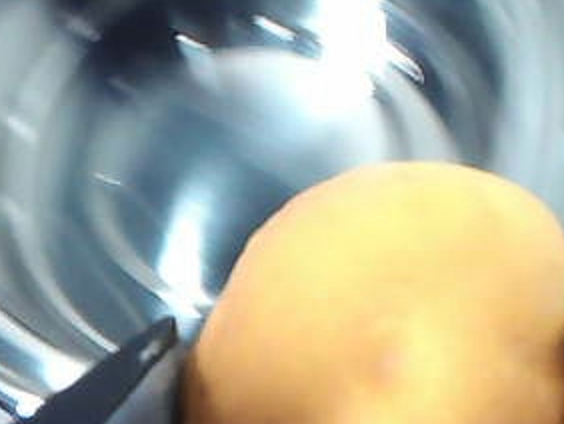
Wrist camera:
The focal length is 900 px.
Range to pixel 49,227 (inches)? Looks like 14.4 inches.
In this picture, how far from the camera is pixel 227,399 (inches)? Close to 5.2 inches.
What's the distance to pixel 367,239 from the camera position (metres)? It's roughly 0.131 metres from the lens.
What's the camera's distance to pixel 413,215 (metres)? Estimated at 0.132 metres.
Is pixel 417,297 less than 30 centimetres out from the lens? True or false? true
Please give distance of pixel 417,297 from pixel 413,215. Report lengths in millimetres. Somewhere around 13 millimetres.
